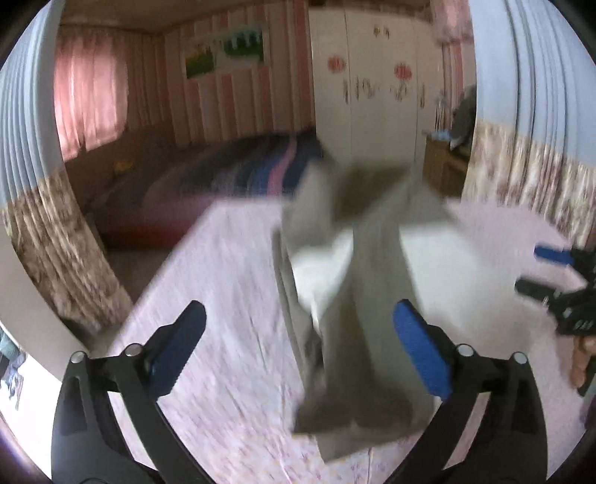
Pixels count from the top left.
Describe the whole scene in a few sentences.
A grey-green piece of fabric lies on a pale, patterned covering, with black gripper fingers with blue pads in the foreground and part of another similar gripper at the right edge. Behind it, blue curtains with a floral lower section frame a room with pink striped walls, a bed with a dark striped cover and a white wardrobe. Pink curtains cover a window on the left and a picture hangs on the wall.

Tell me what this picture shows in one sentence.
Gripper jaws with blue pads are positioned around a blurry grey-green cloth item on a pale pink surface, with a bedroom visible beyond.

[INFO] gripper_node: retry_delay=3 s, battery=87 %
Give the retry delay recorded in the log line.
The retry delay is 3 s.

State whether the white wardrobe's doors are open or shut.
The wardrobe's doors are shut.

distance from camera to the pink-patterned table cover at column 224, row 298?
About 0.3 metres from the camera.

